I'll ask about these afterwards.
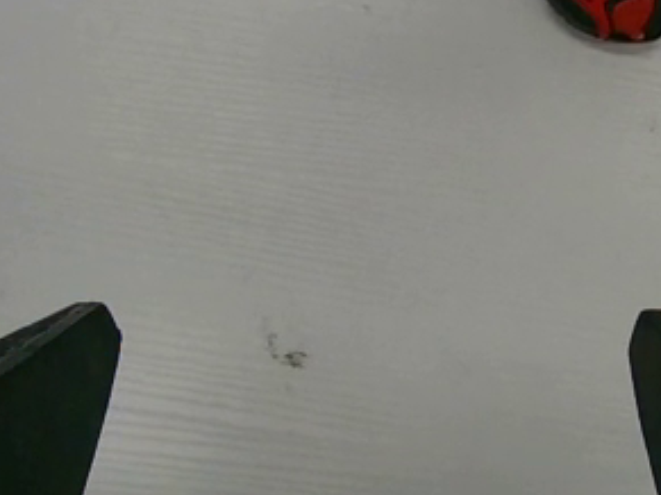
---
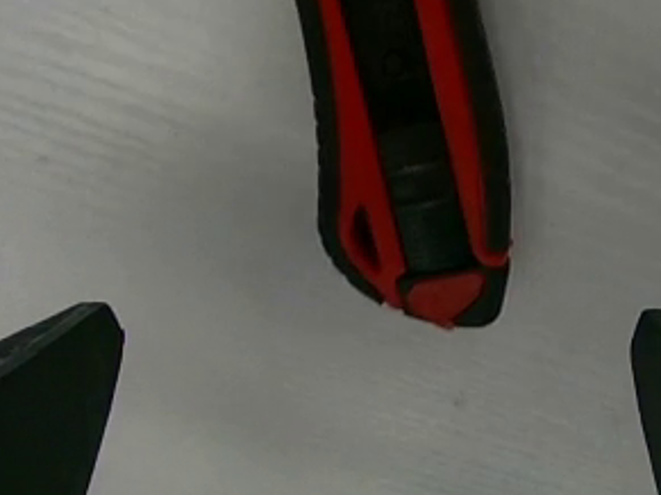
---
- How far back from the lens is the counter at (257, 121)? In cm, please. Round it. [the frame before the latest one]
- The depth of the counter at (257, 121) is 32 cm.
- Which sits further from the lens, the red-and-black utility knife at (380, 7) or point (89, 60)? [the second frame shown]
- Of the two, point (89, 60) and the red-and-black utility knife at (380, 7), the farther is point (89, 60).
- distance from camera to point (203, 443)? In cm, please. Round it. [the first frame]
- The camera sees point (203, 443) at a depth of 34 cm.
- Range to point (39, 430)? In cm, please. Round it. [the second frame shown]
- The distance between the lens and point (39, 430) is 12 cm.
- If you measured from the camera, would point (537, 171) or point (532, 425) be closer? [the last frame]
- Of point (537, 171) and point (532, 425), the lower depth value goes to point (537, 171).
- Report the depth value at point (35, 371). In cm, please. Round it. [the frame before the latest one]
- The scene depth at point (35, 371) is 12 cm.
